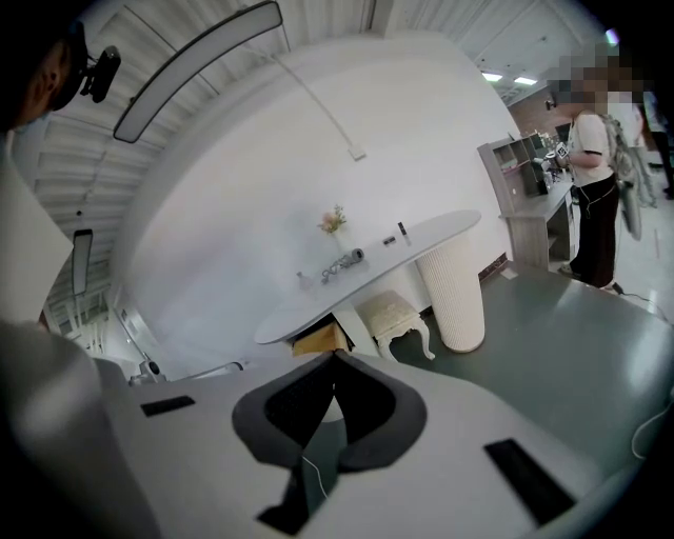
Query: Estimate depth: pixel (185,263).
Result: 108 cm.
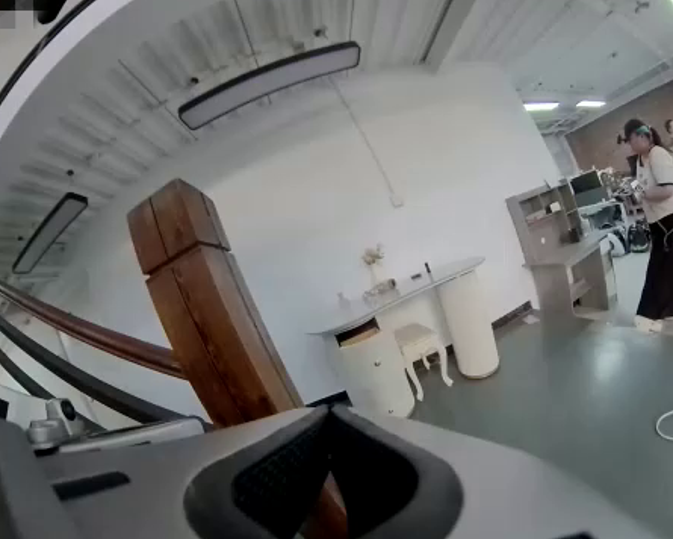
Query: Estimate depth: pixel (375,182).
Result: 176 cm.
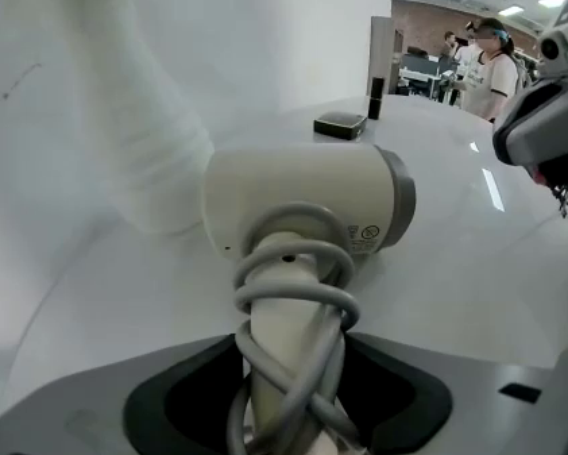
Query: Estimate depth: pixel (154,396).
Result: 4 cm.
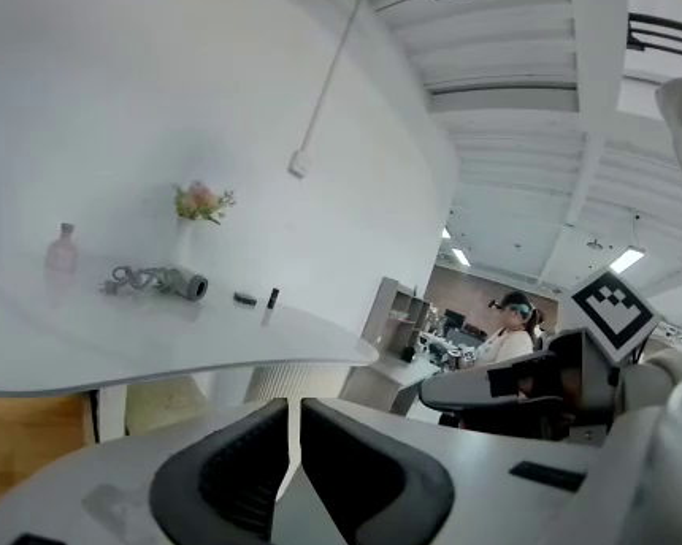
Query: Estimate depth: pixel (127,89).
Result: 44 cm.
